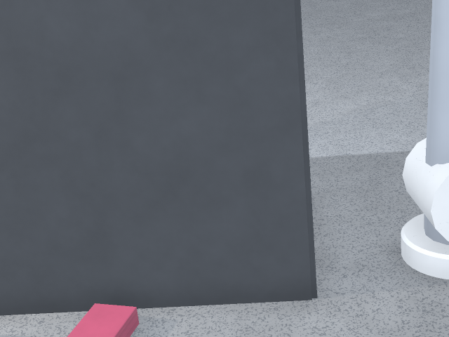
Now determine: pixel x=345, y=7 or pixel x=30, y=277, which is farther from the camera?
pixel x=345, y=7
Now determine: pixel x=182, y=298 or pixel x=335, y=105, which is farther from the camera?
pixel x=335, y=105
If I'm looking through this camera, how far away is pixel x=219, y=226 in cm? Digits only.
88.8
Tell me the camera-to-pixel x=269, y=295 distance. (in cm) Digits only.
91.8
